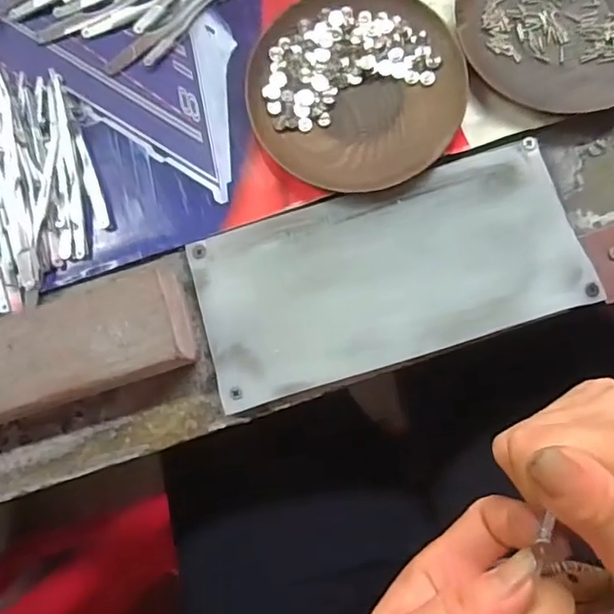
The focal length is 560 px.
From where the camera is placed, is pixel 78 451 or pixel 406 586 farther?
pixel 78 451

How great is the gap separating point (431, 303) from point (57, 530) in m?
0.835

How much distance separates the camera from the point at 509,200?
0.949 feet

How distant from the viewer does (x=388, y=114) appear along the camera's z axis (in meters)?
0.308

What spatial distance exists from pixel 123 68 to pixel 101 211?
0.086 metres

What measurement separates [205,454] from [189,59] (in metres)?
0.279

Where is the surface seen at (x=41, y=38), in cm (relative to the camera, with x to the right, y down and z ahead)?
(-15.7, -15.9, 34.4)

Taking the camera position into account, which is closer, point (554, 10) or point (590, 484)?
point (590, 484)

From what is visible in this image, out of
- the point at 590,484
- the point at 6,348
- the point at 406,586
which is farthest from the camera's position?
the point at 6,348

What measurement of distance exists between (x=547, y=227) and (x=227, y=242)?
169mm

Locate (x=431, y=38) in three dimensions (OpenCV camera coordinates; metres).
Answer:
(0.068, -0.146, 0.304)

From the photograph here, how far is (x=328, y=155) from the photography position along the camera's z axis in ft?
1.001

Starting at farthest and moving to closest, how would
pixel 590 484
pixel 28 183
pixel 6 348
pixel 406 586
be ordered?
pixel 28 183 → pixel 6 348 → pixel 406 586 → pixel 590 484

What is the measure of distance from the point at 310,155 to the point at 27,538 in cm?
85.3

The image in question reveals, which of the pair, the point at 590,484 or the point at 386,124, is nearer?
the point at 590,484

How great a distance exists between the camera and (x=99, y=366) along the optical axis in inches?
11.03

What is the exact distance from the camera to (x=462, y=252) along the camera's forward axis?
0.952 ft

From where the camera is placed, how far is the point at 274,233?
302 mm

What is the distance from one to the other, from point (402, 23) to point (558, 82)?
9.0cm

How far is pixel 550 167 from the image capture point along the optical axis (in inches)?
11.72

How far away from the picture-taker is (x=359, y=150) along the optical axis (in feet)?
0.998

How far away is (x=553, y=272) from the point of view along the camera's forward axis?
281 millimetres

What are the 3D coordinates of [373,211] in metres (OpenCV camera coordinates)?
(0.036, -0.051, 0.299)
